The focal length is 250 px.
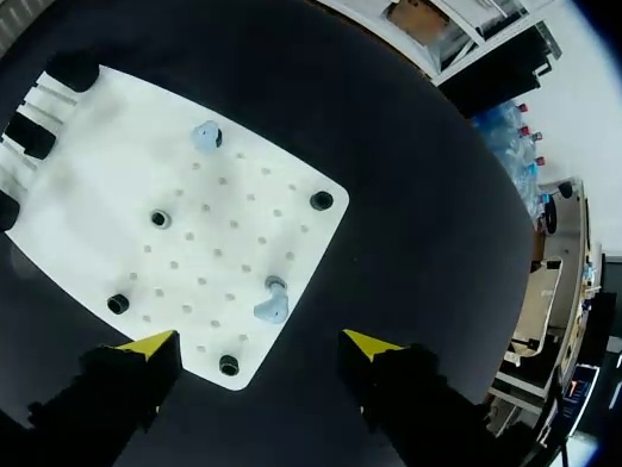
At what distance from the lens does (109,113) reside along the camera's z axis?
0.390ft

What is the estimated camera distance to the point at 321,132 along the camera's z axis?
7.01 inches

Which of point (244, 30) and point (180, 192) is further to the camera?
point (244, 30)

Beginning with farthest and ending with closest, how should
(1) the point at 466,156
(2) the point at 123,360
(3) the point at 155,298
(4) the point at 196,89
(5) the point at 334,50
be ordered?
1. (1) the point at 466,156
2. (5) the point at 334,50
3. (4) the point at 196,89
4. (3) the point at 155,298
5. (2) the point at 123,360

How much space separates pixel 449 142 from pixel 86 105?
0.332 meters

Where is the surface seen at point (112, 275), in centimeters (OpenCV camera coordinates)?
(-12.1, 2.5, 11.9)

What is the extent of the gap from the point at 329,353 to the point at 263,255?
8.9cm

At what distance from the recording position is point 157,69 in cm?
13.8

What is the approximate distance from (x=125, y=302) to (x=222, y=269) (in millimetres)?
66

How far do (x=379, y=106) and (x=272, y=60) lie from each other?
9.9cm

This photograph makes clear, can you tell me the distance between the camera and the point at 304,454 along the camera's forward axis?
0.537ft

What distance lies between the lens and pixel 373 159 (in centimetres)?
19.2

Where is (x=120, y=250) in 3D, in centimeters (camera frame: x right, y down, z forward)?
(-11.5, 0.9, 12.2)

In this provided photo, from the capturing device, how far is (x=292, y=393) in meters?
0.162

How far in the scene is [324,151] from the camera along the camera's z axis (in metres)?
0.178

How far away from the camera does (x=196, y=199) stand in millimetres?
140
